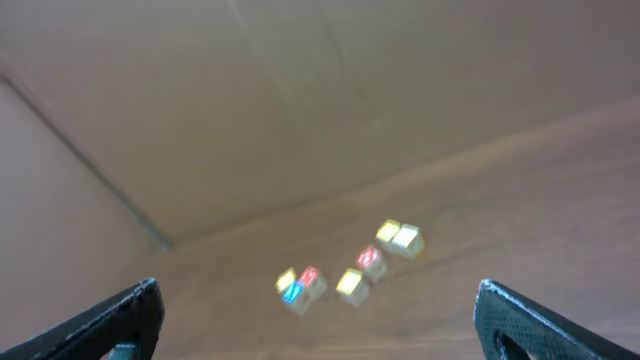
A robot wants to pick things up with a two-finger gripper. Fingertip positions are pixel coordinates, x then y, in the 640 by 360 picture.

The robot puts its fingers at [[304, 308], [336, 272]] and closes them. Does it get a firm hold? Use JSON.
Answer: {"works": false, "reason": "finger_hits_object"}

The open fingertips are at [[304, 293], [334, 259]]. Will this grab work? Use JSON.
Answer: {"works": false, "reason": "finger_hits_object"}

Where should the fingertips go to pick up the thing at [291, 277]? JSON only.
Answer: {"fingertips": [[284, 306], [321, 272]]}

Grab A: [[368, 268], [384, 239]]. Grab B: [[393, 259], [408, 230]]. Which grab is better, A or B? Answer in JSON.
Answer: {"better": "B", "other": "finger_hits_object"}

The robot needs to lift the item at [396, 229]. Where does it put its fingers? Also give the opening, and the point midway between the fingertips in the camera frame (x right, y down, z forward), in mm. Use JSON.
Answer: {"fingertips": [[378, 247], [429, 241]], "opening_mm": 83, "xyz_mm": [130, 100, 492]}

